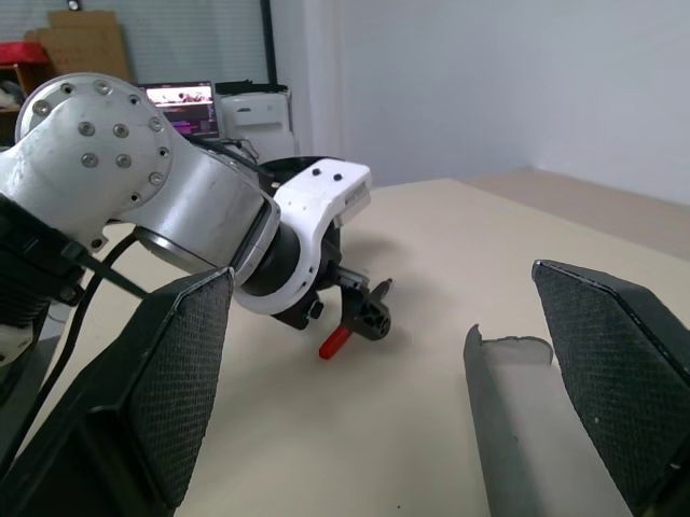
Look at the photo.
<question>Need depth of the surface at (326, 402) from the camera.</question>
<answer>The z-distance from the camera to the surface at (326, 402) is 260 mm.</answer>
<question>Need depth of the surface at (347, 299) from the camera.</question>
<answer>The z-distance from the camera to the surface at (347, 299) is 279 mm.</answer>
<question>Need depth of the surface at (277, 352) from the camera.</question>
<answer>The z-distance from the camera to the surface at (277, 352) is 309 mm.</answer>
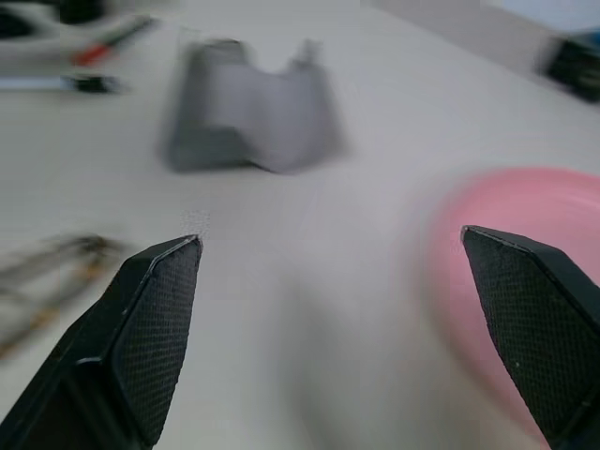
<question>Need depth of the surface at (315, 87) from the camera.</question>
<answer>The z-distance from the camera to the surface at (315, 87) is 343 mm.</answer>
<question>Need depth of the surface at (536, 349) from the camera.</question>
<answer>The z-distance from the camera to the surface at (536, 349) is 71 mm.</answer>
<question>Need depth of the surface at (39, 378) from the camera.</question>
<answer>The z-distance from the camera to the surface at (39, 378) is 54 mm.</answer>
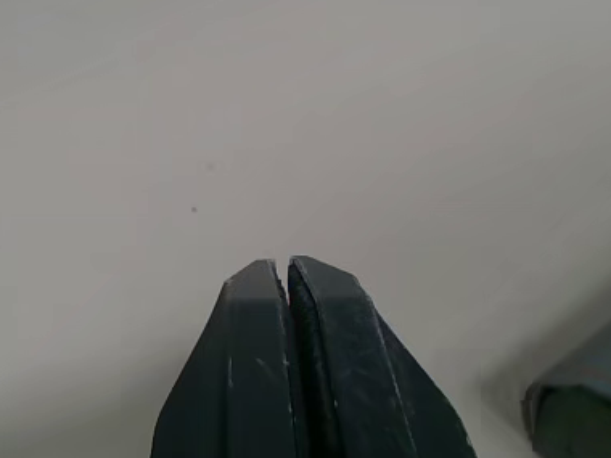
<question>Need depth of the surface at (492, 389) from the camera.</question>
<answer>The z-distance from the camera to the surface at (492, 389) is 144 mm.</answer>
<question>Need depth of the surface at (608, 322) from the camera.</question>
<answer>The z-distance from the camera to the surface at (608, 322) is 152 mm.</answer>
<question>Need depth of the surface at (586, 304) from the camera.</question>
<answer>The z-distance from the camera to the surface at (586, 304) is 157 mm.</answer>
